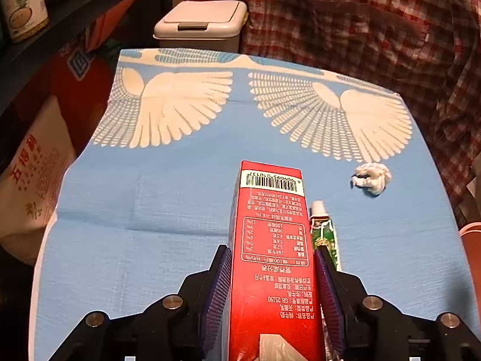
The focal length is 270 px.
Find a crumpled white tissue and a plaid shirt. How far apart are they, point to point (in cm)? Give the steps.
Crumpled white tissue: pixel (371, 177), depth ~ 29.9 cm
Plaid shirt: pixel (382, 11), depth ~ 49.0 cm
Offset in the image plane ~ 41.9 cm
Depth offset = 49.0 - 29.9 = 19.1 cm
Distance = sqrt(offset in the image plane**2 + depth offset**2) = sqrt(41.9**2 + 19.1**2) = 46.0 cm
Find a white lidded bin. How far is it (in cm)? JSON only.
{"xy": [200, 24], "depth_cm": 46.6}
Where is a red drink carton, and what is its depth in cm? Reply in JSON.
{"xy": [274, 271], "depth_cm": 11.0}
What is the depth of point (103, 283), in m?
0.195
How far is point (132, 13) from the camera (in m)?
0.545
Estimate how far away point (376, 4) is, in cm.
49.0
